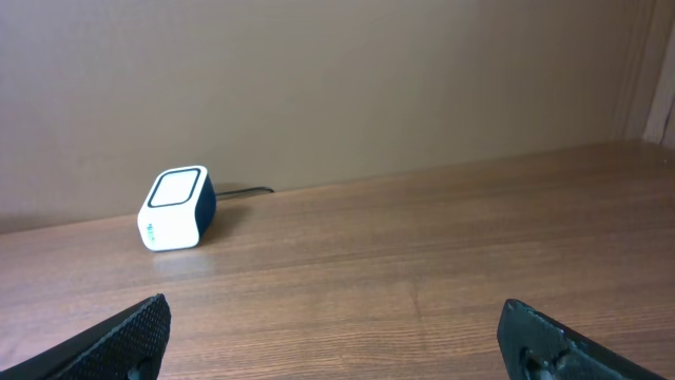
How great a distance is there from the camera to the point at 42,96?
1.855ft

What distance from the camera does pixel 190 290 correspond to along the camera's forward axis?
416 mm

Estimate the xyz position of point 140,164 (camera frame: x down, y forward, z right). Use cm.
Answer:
(-4.5, 62.0, -35.3)

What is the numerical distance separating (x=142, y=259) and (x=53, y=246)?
8.70 inches

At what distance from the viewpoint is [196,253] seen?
48.9cm

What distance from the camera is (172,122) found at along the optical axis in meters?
0.59

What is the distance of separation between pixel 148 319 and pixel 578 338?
97 millimetres

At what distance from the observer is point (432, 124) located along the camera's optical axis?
1.955ft

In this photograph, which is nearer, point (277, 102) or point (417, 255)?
point (417, 255)

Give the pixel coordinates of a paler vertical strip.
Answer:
[660,106]

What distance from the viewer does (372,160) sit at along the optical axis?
62.4 centimetres

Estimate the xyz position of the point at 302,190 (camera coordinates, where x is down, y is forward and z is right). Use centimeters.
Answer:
(0.3, 62.7, -5.9)

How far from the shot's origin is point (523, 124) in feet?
1.96

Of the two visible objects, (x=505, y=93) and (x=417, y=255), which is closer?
(x=417, y=255)

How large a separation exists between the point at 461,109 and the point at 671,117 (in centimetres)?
35.0

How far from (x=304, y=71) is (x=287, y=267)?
316 millimetres

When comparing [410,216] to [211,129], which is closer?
[410,216]

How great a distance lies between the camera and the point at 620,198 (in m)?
0.45
